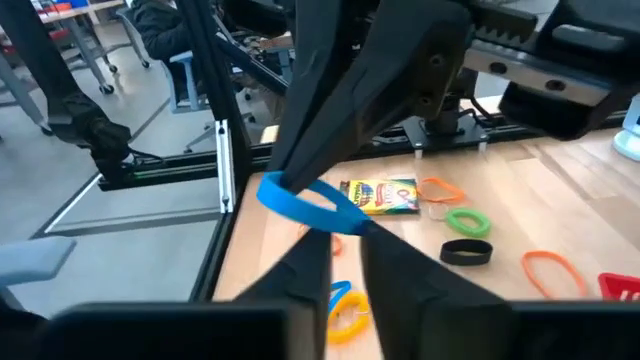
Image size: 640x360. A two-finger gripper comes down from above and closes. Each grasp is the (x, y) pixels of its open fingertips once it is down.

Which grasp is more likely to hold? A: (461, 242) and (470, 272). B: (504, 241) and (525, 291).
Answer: A

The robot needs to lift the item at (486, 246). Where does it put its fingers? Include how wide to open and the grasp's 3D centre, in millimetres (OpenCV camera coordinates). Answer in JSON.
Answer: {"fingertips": [[432, 254], [499, 258]], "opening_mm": 70, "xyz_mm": [166, 89, 366]}

